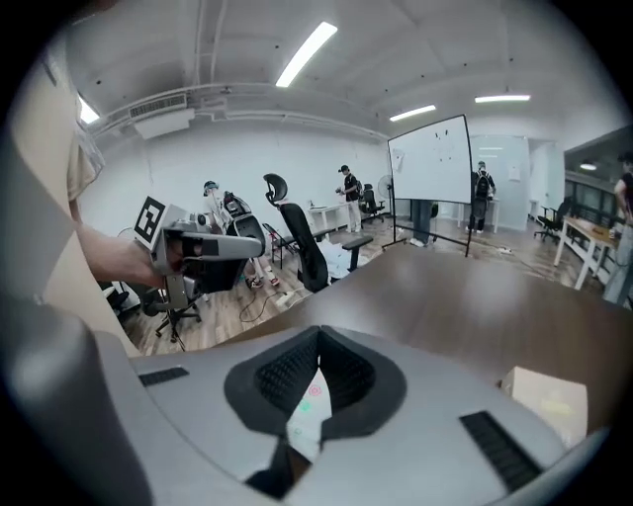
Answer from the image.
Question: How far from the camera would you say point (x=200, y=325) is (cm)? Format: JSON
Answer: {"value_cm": 138}

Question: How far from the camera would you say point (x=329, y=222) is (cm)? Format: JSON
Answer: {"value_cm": 412}

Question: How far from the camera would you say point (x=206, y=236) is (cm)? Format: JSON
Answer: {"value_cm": 16}

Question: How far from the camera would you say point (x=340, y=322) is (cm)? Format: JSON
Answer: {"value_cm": 31}

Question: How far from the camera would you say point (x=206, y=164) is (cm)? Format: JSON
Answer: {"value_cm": 221}

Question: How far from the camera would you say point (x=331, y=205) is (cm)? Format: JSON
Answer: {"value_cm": 394}

